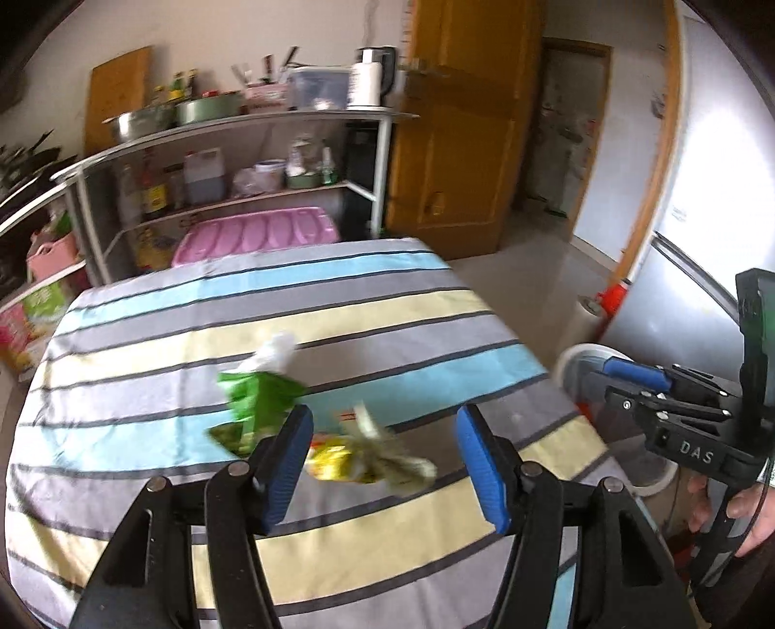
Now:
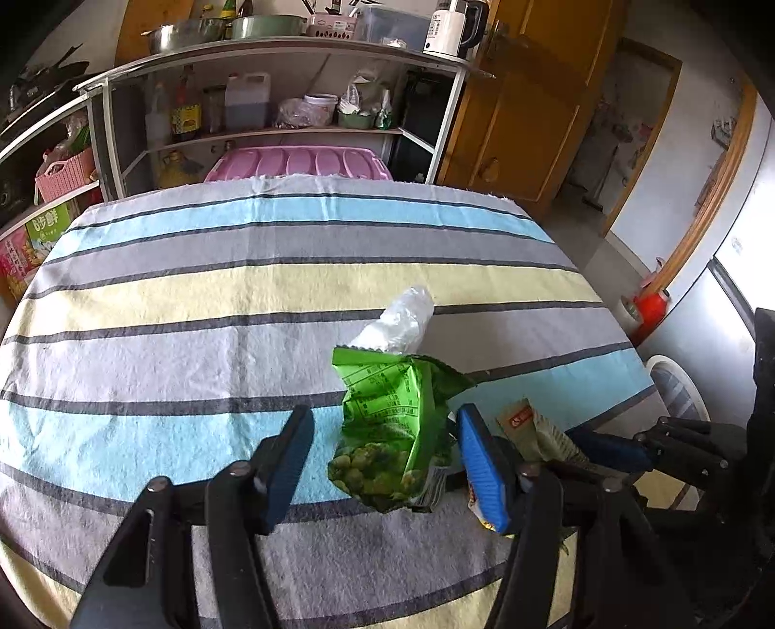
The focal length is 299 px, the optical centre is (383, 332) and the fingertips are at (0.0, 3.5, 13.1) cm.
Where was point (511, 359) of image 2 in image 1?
[359, 372]
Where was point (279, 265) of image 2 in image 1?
[210, 328]
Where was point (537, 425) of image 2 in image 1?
[357, 419]
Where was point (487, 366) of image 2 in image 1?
[334, 380]
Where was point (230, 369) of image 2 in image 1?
[178, 393]
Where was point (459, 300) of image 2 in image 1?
[326, 335]
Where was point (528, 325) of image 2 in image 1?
[386, 344]
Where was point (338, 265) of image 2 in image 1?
[246, 324]
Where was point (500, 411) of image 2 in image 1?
[335, 410]
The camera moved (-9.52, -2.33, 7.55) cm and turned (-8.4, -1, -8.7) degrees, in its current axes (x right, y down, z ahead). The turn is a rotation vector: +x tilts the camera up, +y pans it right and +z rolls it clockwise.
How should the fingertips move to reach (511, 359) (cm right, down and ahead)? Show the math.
Same point in image 1: (359, 372)
Lens distortion: small
Corrected for the turn = (359, 372) rotated by (8.4, 1, 8.7) degrees = (362, 324)
Parallax in x = 362 - 511 = -149 px
Pixels from centre = 362 - 383 = -21 px
Depth = (focal length * move right - pixels from centre * move ahead) / parallax = (299 * (-9.52) - (-21) * 7.55) / (-149) = (-2846.48 - (-158.55)) / (-149) = -2687.93 / (-149) = 18.0 cm
Right of the camera: about 8.3 cm
Down from the camera: about 1.8 cm
From the fingertips = (right, down, depth) - fingertips = (8.3, 1.8, 18.0) - (0.0, 3.5, 13.1) = (8.3, -1.7, 4.9) cm
Is that point where the fingertips would close? no
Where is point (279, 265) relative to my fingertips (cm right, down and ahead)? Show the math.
Same point in image 1: (210, 328)
Lens distortion: too large to triangulate
Depth by eye: about 18.7 cm
Right of the camera: about -6.9 cm
Down from the camera: about -4.5 cm
From the fingertips = (right, down, depth) - fingertips = (-6.9, -4.5, 18.7) - (0.0, 3.5, 13.1) = (-6.9, -8.0, 5.6) cm
Is that point where the fingertips would close? no
